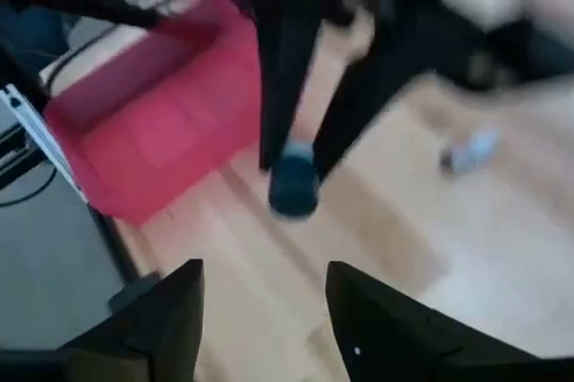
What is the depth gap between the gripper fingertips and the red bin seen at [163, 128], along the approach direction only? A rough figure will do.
0.37 metres.
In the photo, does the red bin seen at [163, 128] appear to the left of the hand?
Yes.
